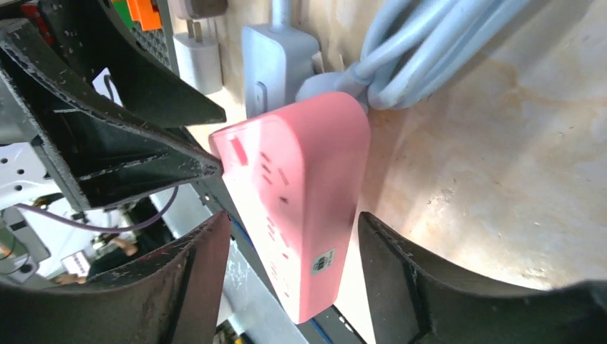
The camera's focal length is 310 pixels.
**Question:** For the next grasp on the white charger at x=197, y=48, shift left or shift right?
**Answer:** Should be left.

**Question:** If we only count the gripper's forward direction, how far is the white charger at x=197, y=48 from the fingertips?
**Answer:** Roughly 6 inches.

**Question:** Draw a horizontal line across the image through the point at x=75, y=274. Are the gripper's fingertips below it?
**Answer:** No.

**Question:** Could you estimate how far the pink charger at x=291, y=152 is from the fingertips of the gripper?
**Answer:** Around 2 inches to the pink charger at x=291, y=152.

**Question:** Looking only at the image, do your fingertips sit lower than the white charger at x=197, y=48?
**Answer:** Yes.

